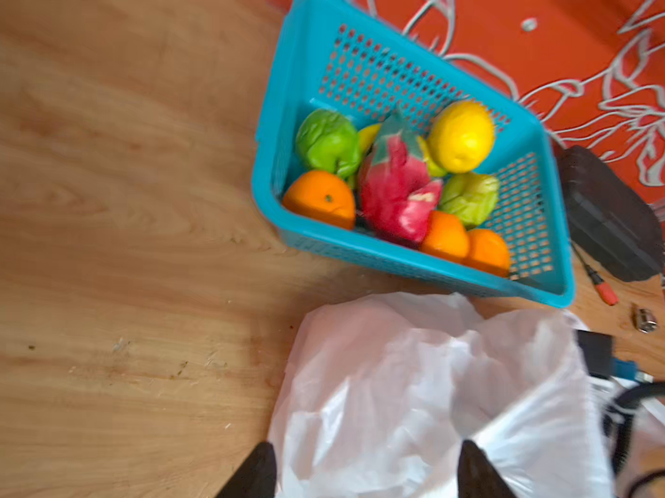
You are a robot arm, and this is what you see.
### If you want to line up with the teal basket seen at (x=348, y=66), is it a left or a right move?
My answer: left.

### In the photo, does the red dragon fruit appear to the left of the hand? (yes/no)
No.

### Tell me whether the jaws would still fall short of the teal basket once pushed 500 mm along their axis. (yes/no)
No.

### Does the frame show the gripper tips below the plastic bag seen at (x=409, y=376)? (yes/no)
Yes.

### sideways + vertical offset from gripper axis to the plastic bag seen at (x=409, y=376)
Go 32 mm to the right and 64 mm down.

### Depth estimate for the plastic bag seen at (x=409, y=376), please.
Estimated at 213 mm.

